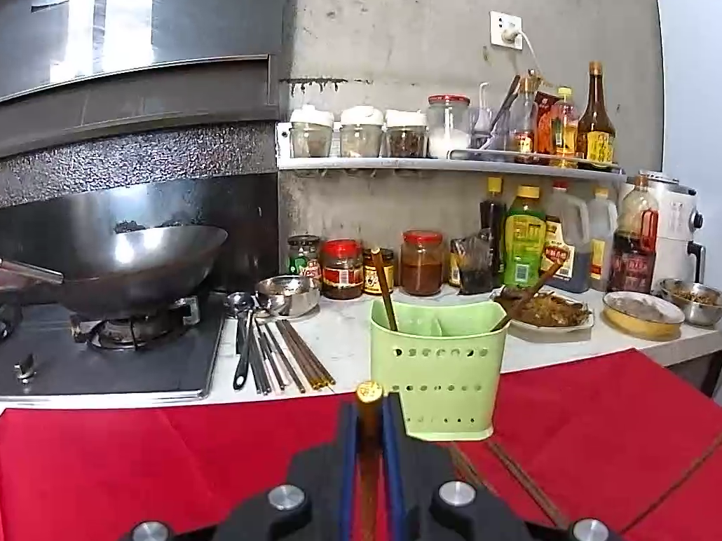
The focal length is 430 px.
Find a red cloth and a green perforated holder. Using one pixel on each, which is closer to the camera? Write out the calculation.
Red cloth: at (120, 489), depth: about 35.2 cm
Green perforated holder: at (439, 377), depth: about 42.8 cm
Comparison: 35.2 < 42.8
Answer: red cloth
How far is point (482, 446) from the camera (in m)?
0.441
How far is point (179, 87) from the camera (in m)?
0.711
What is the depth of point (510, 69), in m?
0.862
